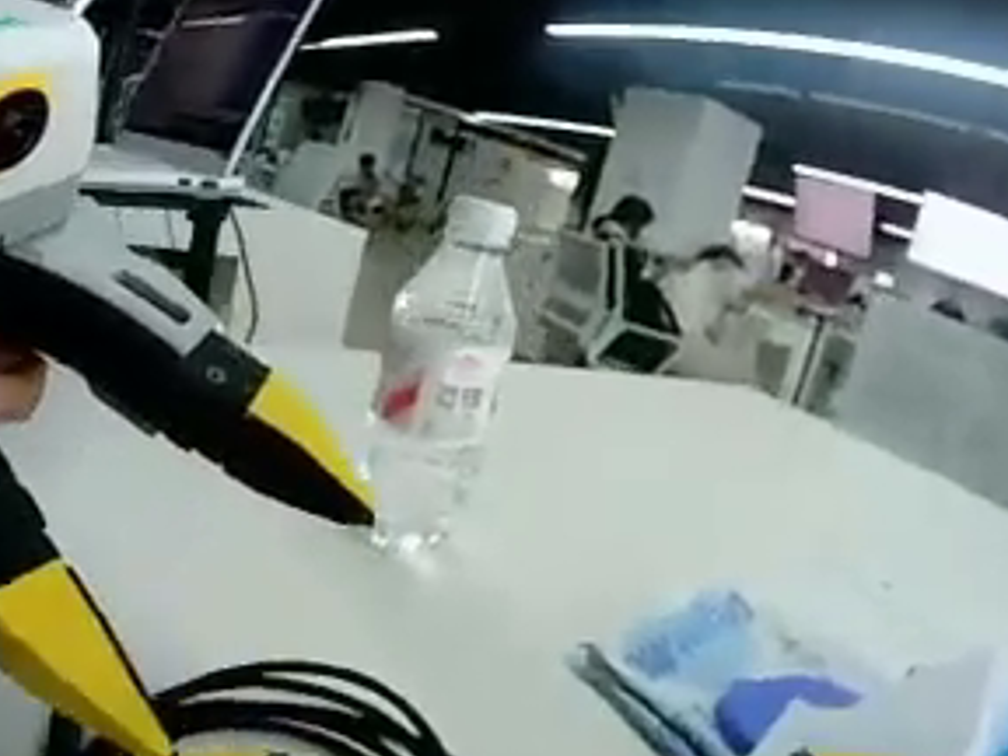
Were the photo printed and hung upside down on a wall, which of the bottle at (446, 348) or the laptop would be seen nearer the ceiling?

the bottle

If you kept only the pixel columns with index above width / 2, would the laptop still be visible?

no

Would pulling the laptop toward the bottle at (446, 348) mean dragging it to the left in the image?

no

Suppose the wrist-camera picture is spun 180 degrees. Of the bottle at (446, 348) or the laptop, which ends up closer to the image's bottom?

the laptop

